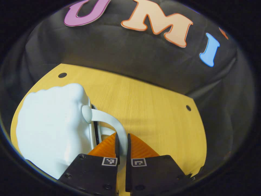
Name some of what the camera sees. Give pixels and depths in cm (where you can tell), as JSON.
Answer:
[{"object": "pale blue suitcase", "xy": [52, 130]}, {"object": "wooden table", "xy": [153, 114], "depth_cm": 41.7}]

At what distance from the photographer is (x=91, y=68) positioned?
493 millimetres

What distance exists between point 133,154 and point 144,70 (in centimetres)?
47.9

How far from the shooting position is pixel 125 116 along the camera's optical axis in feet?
1.18

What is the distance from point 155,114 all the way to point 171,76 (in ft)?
0.97

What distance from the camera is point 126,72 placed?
496mm

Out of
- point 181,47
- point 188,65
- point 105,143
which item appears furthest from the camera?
point 188,65

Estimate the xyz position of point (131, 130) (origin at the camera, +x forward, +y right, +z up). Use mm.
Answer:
(323, 5, -147)

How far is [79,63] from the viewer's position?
0.45 metres

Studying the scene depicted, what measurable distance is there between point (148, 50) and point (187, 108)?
1.711ft

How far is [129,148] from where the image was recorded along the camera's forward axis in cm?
9.4

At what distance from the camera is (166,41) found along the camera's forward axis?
0.32m

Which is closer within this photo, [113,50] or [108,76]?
[113,50]

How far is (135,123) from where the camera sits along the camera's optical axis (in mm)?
353

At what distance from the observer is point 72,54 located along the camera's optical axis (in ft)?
1.28

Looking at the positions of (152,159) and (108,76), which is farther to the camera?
(108,76)

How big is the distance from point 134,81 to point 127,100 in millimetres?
186

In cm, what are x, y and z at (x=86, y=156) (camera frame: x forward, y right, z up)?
(5.9, -4.3, -6.6)
